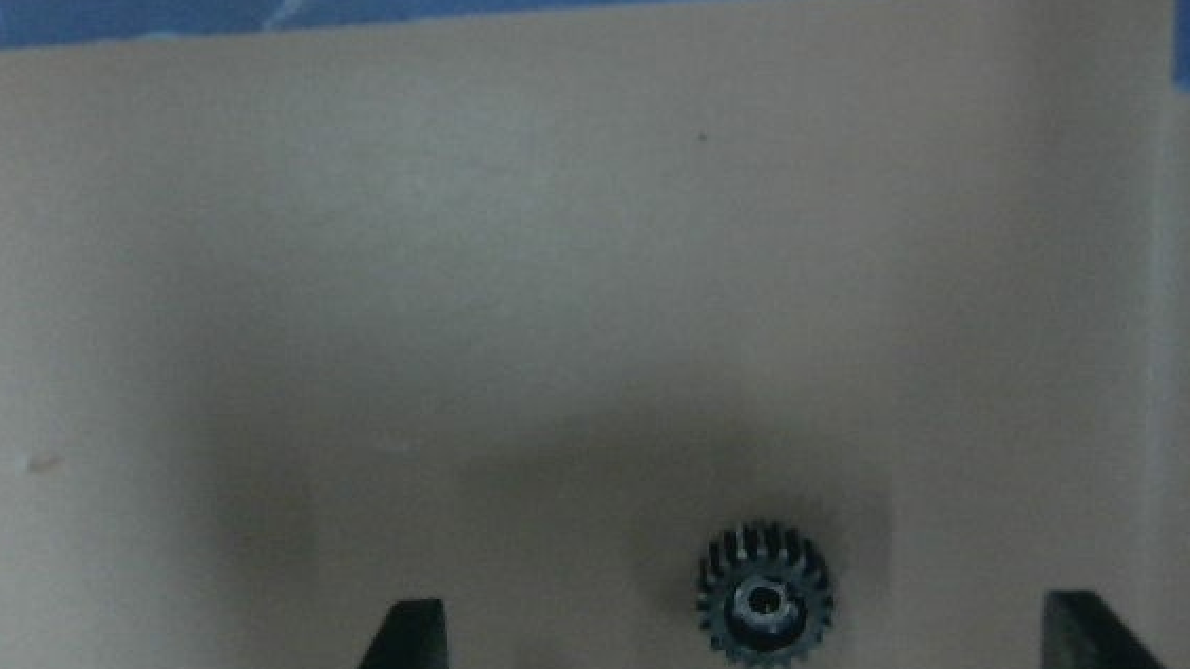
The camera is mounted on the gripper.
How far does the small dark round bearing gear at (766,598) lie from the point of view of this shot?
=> ~6.3in
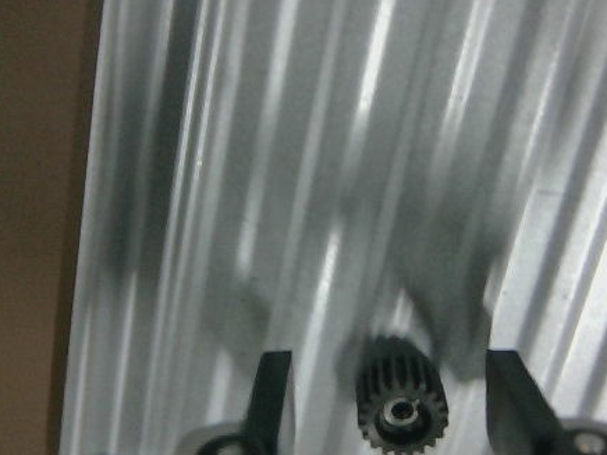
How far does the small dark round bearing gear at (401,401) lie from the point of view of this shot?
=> ~6.0in
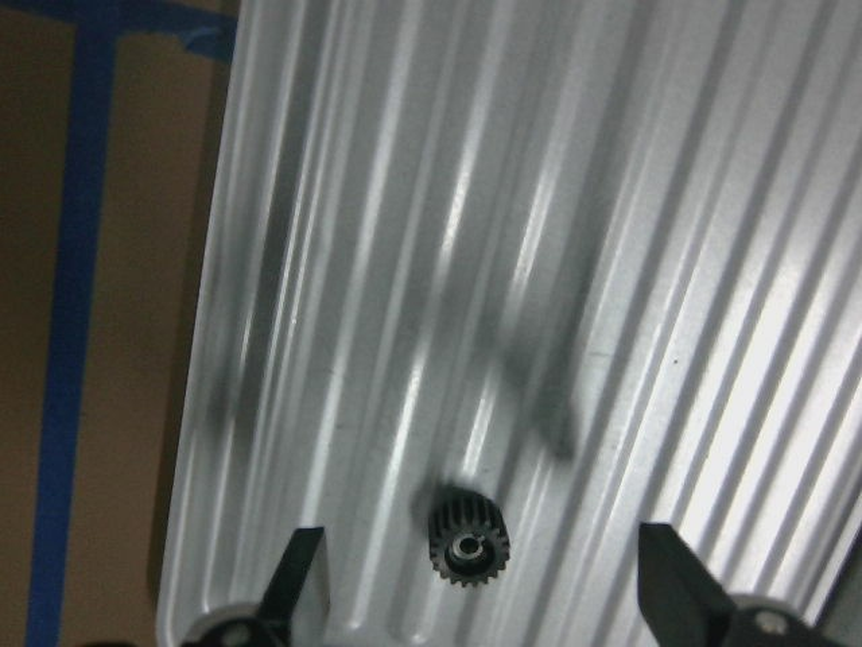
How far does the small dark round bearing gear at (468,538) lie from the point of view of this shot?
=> ~6.7in
